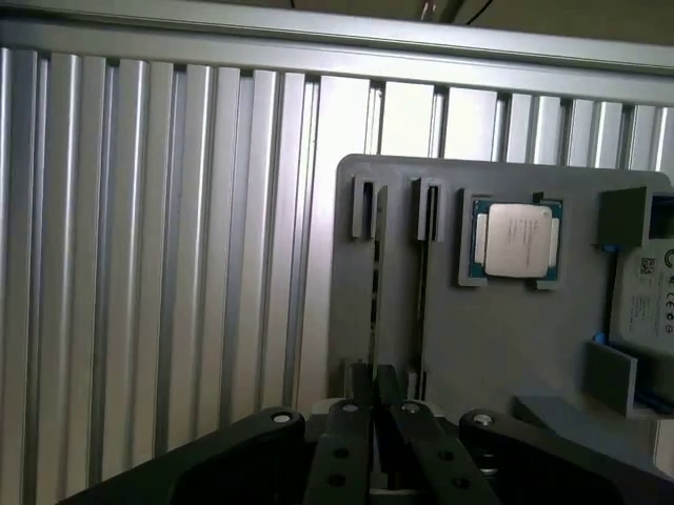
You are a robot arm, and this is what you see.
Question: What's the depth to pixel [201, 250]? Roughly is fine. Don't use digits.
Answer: Twenty-six centimetres

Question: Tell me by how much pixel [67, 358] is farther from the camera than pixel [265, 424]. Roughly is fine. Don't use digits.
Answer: Sixteen centimetres

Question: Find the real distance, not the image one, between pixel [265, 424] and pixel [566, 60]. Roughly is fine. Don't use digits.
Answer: Twenty-eight centimetres

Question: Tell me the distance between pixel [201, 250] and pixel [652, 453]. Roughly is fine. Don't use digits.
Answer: Thirty-two centimetres

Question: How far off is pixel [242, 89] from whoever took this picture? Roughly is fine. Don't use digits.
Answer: Twenty-five centimetres

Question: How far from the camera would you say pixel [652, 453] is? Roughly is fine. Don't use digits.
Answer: Twenty-seven centimetres

